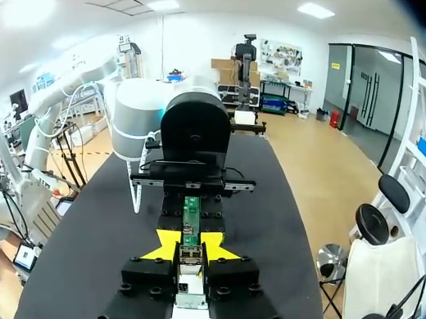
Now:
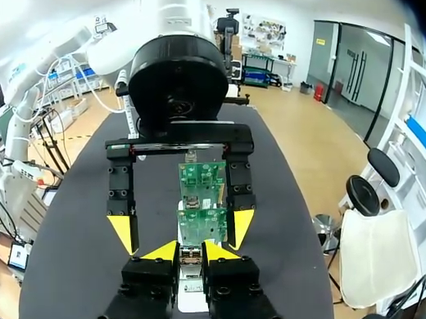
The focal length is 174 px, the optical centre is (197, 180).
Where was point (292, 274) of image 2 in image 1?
[285, 300]
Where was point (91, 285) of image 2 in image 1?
[93, 289]
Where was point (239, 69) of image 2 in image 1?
[257, 96]
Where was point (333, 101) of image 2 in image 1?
[348, 128]
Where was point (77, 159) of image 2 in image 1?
[94, 175]
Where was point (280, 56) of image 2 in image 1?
[297, 83]
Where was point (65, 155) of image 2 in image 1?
[83, 170]
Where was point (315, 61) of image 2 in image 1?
[331, 86]
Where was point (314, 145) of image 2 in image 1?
[327, 173]
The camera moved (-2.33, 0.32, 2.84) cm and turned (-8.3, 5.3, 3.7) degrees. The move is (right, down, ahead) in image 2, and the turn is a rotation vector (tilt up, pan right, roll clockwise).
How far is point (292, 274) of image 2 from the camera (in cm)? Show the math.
Same point in image 1: (285, 300)
Lens distortion: too large to triangulate
Estimated depth ≈ 25.0 cm
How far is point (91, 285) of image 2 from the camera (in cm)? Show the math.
Same point in image 1: (93, 289)
Lens distortion: too large to triangulate
Estimated depth ≈ 23.4 cm
